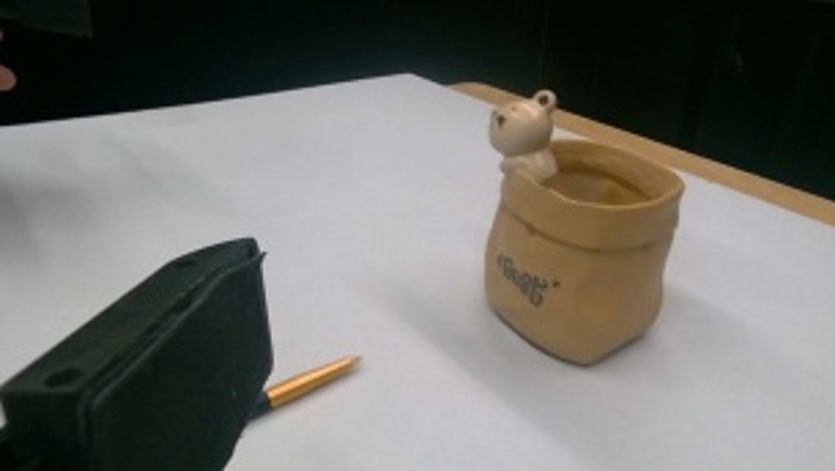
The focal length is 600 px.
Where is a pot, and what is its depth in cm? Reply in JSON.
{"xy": [579, 247], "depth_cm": 23.3}
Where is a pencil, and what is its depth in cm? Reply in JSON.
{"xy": [307, 382], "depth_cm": 23.1}
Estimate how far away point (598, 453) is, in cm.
21.4
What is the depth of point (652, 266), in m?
0.248
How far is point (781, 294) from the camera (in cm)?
31.9
